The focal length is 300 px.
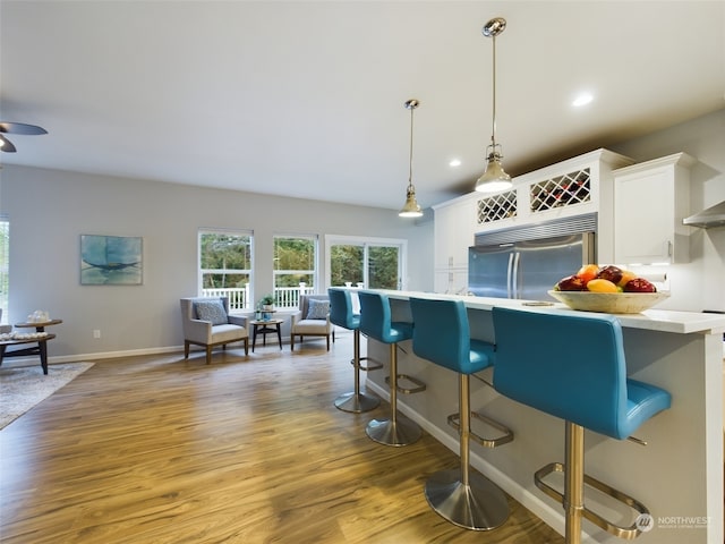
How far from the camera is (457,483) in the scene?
1.70 metres

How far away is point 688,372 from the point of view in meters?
1.05

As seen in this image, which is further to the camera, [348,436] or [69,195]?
[69,195]

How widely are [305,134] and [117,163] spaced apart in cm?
271

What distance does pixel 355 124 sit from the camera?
2.86 meters

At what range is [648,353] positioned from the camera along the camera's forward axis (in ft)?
3.78

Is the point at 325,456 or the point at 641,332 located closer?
the point at 641,332

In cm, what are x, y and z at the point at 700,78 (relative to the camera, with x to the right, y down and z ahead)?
(241, -138, 215)

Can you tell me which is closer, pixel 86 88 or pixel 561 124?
pixel 86 88

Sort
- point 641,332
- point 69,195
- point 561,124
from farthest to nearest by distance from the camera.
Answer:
1. point 69,195
2. point 561,124
3. point 641,332

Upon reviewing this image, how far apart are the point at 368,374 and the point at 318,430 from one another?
42.5 inches

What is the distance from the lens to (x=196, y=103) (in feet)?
8.29

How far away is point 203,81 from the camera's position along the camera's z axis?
2223 millimetres

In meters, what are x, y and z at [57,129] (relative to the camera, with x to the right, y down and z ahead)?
(-2.99, -1.39, 2.96)

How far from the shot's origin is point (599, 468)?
4.21 feet

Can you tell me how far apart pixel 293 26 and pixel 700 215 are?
3.17 m

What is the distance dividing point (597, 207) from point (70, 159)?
5984mm

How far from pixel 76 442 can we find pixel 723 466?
11.8 feet

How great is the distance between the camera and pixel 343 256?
20.2 feet

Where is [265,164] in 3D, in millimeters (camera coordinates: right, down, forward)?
(-1259, -1391, 3924)

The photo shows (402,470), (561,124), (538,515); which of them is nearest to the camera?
(538,515)

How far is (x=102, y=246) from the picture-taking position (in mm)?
4398

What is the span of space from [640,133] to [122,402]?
18.7 ft
